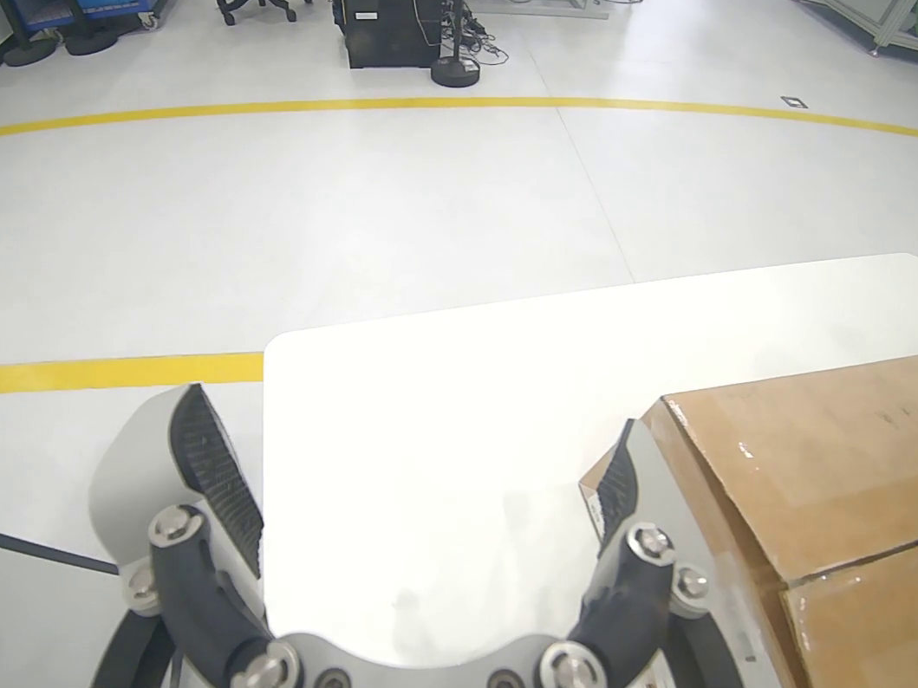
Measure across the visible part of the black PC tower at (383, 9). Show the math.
Actual size ≈ 46.8 cm
Endpoints: (343, 9), (441, 9)
Size in pixels = 441 − 343 = 98 px
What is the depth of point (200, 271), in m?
1.35
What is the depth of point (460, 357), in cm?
46.8
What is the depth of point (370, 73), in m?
2.06
